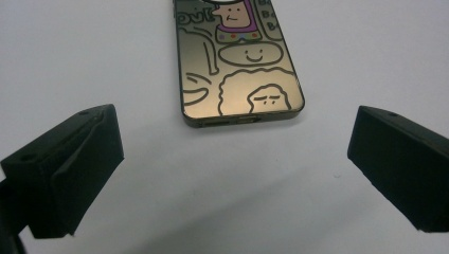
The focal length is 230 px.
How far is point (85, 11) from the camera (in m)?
0.188
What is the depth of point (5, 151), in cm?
13.2
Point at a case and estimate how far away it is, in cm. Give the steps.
Pixel: (239, 74)
Opposite edges: (177, 64), (289, 55)
Size in pixels = sqrt((289 - 177)^2 + (64 - 55)^2) = 112 px
Real size ≈ 7.9 cm
Distance = focal length * real size / size in pixels = 230 * 7.9 / 112 = 16.2 cm
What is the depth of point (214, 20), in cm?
17.6
